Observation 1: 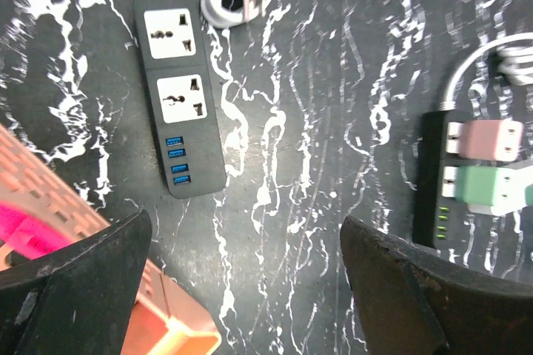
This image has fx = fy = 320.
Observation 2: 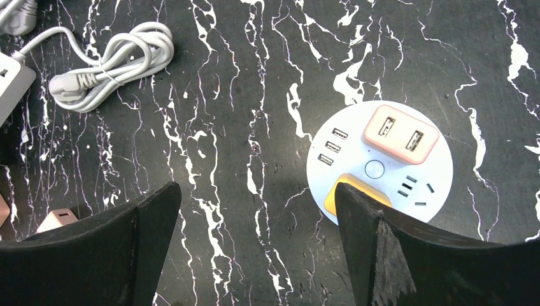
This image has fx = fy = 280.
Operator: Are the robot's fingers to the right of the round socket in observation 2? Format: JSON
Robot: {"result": false}
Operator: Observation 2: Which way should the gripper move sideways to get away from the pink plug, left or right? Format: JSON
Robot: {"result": "left"}
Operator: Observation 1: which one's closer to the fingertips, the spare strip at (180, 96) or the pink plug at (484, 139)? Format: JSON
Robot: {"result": "spare strip"}
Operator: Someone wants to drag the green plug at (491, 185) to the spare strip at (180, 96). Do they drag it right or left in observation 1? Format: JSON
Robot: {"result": "left"}
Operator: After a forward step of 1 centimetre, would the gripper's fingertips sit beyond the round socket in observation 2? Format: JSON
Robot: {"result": false}
